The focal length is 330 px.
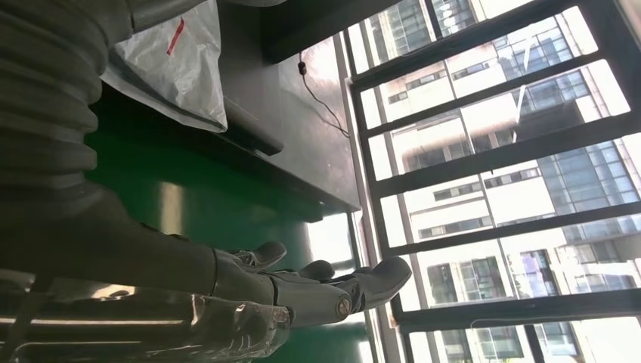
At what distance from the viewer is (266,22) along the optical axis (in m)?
0.48

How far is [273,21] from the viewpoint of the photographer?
476 millimetres
